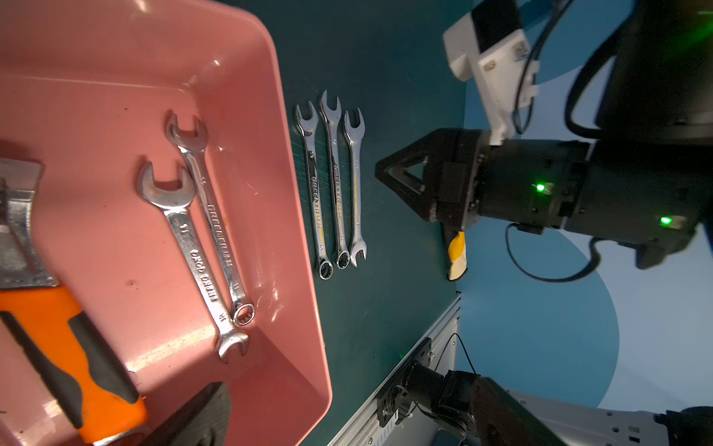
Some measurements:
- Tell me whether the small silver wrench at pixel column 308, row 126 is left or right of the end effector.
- Left
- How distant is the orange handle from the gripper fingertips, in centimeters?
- 15.2 centimeters
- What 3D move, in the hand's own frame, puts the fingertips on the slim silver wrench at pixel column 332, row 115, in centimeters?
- Left by 2.1 centimeters; up by 7.2 centimeters; forward by 21.3 centimeters
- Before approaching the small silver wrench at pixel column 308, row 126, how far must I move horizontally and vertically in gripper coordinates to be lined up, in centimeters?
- Left by 4.2 centimeters; up by 6.4 centimeters
